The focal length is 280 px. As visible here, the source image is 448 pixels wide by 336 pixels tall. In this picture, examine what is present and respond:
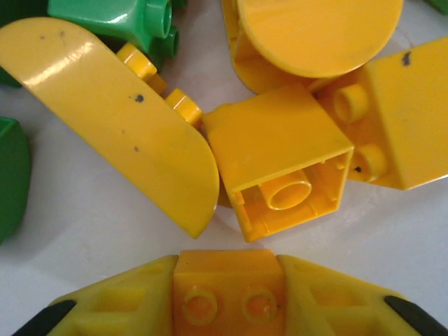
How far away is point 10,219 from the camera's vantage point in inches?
3.38

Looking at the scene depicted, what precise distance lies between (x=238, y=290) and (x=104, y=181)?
0.056 m

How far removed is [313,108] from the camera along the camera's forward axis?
7.1 centimetres

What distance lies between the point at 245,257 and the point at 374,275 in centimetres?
5.0

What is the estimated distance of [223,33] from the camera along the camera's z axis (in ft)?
0.300

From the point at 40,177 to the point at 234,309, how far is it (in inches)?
2.98

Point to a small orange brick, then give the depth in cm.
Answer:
(228,284), 7.5 cm

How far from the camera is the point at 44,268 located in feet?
0.306

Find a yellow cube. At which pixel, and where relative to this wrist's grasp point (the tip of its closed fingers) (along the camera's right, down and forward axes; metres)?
(280,164), offset (0.011, -0.036, -0.029)

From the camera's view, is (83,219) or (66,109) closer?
(66,109)

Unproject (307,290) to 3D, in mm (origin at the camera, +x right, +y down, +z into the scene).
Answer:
(20, 30, 67)

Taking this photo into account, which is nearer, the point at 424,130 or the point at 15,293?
the point at 424,130

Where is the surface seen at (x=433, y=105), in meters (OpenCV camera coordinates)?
(0.049, -0.014, 0.063)

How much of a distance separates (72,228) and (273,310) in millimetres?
70

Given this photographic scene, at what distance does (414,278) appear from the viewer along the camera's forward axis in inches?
3.89

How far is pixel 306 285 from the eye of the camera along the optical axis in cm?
6.9

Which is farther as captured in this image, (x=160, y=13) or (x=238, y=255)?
(x=238, y=255)

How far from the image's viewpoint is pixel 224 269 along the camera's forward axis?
78 millimetres

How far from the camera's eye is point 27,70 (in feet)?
0.196
